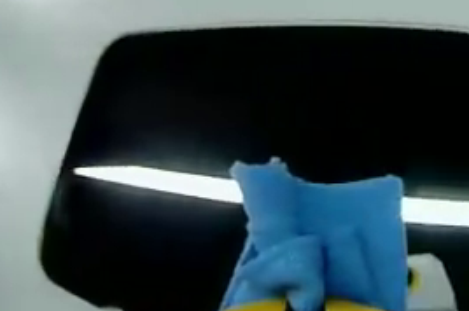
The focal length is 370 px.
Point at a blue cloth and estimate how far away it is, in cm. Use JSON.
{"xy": [324, 241], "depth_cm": 11.1}
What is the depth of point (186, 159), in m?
0.168
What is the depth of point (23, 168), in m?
0.212
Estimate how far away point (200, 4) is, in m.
0.214
